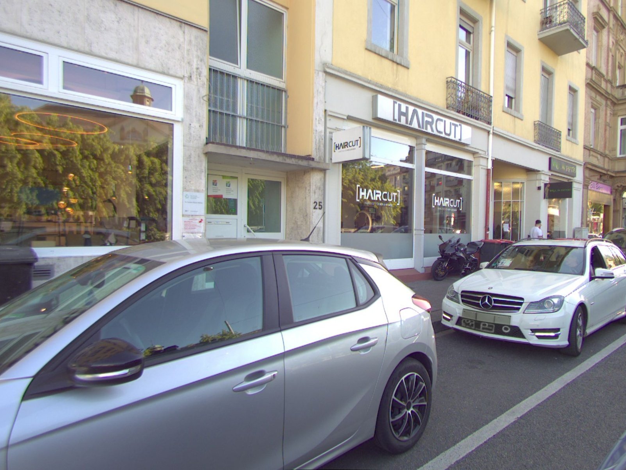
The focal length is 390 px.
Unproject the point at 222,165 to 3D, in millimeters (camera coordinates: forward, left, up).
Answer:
(7448, 1714, 1279)

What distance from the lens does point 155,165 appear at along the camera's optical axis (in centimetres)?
741

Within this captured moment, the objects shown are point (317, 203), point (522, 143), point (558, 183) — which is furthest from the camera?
point (558, 183)

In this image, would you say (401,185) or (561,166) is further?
(561,166)

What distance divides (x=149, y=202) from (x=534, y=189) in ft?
45.8

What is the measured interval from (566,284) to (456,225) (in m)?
8.89

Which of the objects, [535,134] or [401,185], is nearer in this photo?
[401,185]

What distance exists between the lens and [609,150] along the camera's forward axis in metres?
19.4

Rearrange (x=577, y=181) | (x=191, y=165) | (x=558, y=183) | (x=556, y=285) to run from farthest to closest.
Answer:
1. (x=577, y=181)
2. (x=558, y=183)
3. (x=191, y=165)
4. (x=556, y=285)

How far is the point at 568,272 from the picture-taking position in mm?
5222

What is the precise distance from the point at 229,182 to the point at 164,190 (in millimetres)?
1188

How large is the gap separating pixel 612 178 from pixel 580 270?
19.6 metres

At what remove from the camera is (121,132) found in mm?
9492

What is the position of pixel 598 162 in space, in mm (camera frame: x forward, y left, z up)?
(18037, -13760, 3347)

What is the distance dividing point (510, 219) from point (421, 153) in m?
9.30

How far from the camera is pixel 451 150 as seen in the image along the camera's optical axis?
36.3 ft

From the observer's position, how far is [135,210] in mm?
8560

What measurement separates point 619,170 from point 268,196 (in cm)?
2083

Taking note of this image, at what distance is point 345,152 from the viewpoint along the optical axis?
7640mm

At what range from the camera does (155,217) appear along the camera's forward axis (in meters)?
6.23

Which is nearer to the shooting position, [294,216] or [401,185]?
[294,216]

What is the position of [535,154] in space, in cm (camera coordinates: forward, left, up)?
(1407, -832, 288)

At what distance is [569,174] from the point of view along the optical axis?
1632 cm
